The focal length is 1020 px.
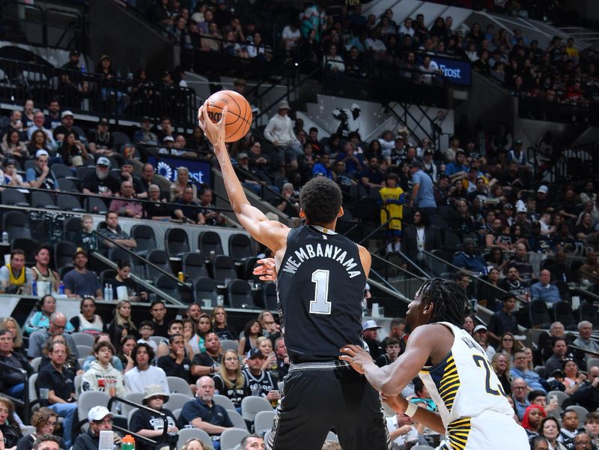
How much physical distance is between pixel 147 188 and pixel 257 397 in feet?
23.3

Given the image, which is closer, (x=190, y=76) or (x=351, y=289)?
(x=351, y=289)

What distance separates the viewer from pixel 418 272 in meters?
17.6

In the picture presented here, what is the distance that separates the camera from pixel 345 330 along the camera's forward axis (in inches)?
211

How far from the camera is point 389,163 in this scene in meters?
22.7

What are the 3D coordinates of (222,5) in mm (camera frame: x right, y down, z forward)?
(-1881, -5369, 24953)

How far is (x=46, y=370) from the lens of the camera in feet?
35.8

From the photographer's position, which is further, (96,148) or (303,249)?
(96,148)

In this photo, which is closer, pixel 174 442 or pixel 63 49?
pixel 174 442

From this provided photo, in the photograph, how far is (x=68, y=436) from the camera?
401 inches

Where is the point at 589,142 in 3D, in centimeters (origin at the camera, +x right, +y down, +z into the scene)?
(841, -238, 2950)

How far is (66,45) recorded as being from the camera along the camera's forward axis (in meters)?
23.7

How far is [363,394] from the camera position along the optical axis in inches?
207

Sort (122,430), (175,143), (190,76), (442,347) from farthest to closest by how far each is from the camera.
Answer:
(190,76)
(175,143)
(122,430)
(442,347)

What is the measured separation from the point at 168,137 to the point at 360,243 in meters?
4.46

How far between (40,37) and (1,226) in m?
9.42

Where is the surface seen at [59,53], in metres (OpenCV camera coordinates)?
(-5.37, -3.83, 22.80)

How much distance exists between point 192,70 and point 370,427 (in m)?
19.6

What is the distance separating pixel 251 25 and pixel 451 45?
639cm

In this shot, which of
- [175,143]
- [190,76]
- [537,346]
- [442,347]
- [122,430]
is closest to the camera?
[442,347]

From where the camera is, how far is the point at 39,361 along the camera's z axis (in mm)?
11453

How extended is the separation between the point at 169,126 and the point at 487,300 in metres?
7.09

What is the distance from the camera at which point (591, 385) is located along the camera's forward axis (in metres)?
14.0
